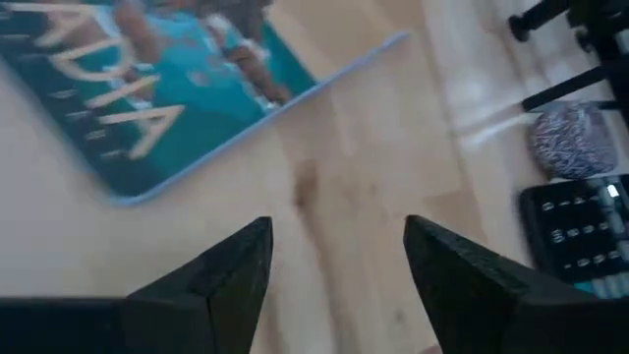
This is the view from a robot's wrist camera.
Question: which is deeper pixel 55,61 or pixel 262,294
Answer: Of pixel 55,61 and pixel 262,294, the one farther from the camera is pixel 55,61.

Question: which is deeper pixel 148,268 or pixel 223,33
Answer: Of pixel 148,268 and pixel 223,33, the one farther from the camera is pixel 223,33.

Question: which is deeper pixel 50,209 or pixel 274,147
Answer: Of pixel 50,209 and pixel 274,147, the one farther from the camera is pixel 274,147.

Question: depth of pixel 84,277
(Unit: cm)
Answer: As far as I can tell, pixel 84,277 is 11.3 cm from the camera.

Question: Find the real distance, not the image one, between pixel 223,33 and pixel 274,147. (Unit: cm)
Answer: The vector from pixel 223,33 to pixel 274,147 has a length of 6.5 cm.

